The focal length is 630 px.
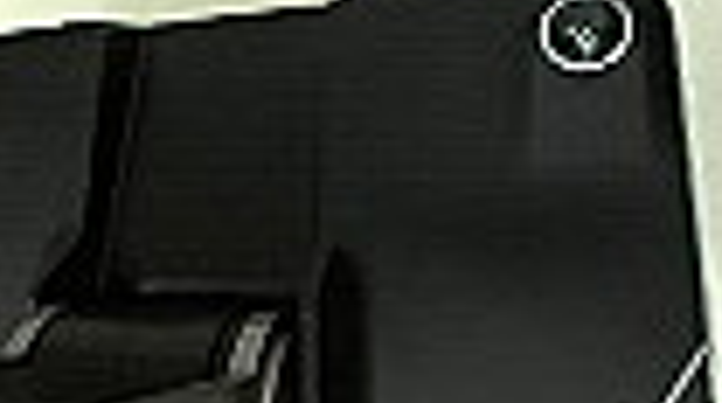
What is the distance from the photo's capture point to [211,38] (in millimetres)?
530

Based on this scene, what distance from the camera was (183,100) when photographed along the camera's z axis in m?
0.519

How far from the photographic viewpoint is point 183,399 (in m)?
0.290

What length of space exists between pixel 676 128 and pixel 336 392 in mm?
267

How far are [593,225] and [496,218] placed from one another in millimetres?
57

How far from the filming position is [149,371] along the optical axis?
1.145 feet

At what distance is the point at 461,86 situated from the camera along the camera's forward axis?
42.9 cm

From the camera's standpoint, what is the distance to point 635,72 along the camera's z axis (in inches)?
16.25

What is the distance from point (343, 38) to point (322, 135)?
0.073m

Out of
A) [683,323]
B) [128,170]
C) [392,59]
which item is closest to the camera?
[683,323]

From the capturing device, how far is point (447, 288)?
412mm

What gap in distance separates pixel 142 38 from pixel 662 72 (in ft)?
1.338

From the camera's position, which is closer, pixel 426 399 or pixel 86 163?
pixel 426 399

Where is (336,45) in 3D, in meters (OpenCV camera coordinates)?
(-0.018, -0.112, 0.448)

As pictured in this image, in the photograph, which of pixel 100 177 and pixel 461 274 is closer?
pixel 461 274

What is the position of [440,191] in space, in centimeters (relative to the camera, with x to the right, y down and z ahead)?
(5.1, -0.7, 42.1)

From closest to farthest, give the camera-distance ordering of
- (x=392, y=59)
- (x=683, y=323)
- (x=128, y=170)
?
(x=683, y=323) → (x=392, y=59) → (x=128, y=170)

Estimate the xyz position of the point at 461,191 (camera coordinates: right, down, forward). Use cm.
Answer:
(6.4, -0.7, 42.0)

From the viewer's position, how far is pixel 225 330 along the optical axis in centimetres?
36.4

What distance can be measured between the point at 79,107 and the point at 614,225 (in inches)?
15.91

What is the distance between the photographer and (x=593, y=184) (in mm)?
411

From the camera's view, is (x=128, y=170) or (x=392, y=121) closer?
(x=392, y=121)

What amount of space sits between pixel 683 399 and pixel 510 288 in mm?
112
